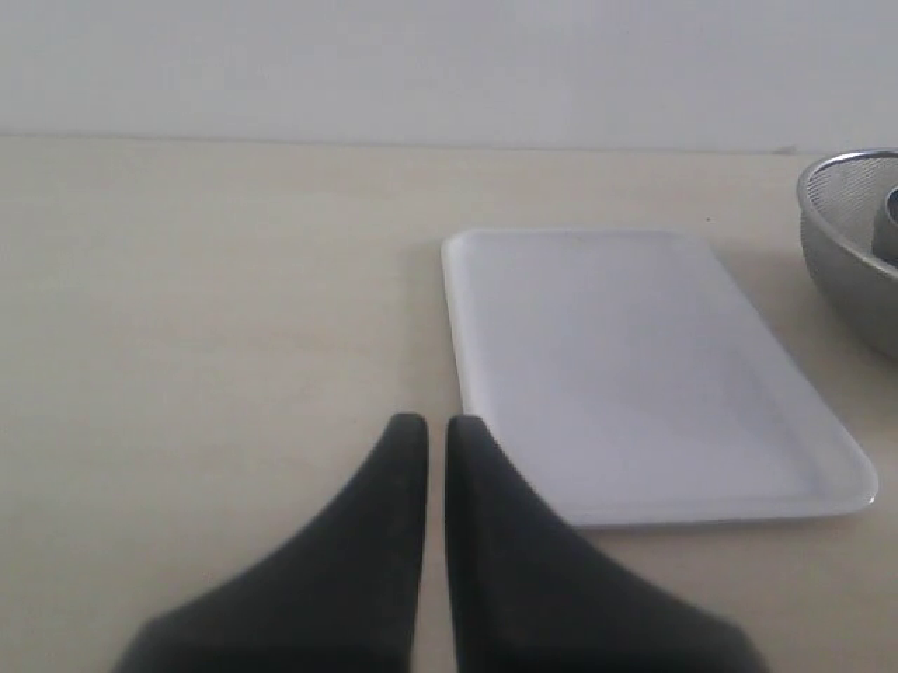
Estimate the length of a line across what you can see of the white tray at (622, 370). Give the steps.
True span ≈ 19.9 cm
Edge pixels: (460, 381), (799, 370)
Span in pixels = √((799 − 460)² + (381 − 370)²) = 339 px
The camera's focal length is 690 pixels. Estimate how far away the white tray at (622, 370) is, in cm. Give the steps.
Distance from the camera = focal length × true span ÷ span in pixels = 690 × 19.9 ÷ 339 = 40.5 cm
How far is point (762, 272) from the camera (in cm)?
49.6
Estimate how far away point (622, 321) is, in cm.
43.9
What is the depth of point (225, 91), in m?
0.618
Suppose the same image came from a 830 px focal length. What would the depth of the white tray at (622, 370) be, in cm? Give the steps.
Distance from the camera = focal length × true span ÷ span in pixels = 830 × 19.9 ÷ 339 = 48.7 cm
